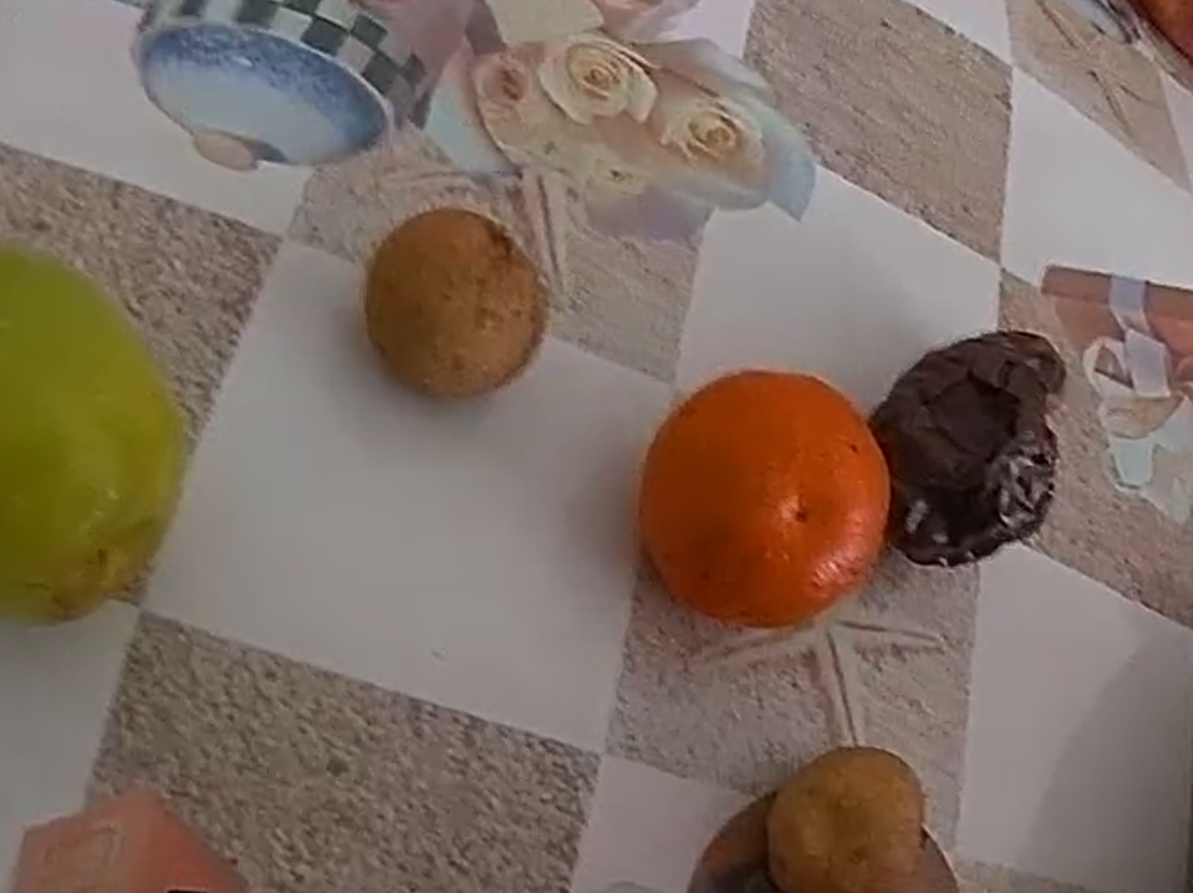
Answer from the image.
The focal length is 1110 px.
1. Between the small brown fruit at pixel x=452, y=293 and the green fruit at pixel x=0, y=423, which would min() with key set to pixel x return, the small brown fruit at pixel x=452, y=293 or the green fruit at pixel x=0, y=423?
the green fruit
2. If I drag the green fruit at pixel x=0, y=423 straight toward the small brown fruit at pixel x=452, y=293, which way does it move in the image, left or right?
right
